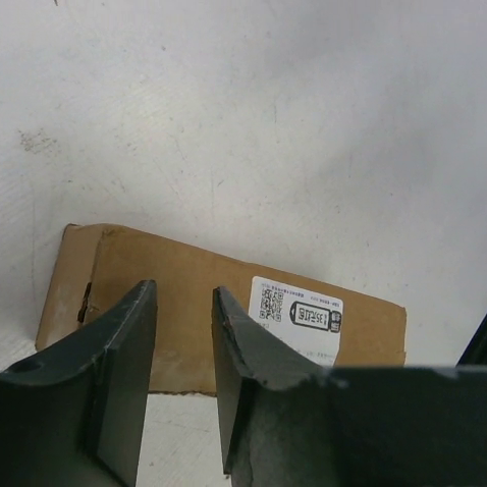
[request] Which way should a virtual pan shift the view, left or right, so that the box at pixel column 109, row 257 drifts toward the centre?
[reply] left
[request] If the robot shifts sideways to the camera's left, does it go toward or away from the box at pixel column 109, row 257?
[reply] toward
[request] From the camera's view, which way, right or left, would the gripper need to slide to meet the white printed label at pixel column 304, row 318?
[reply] right
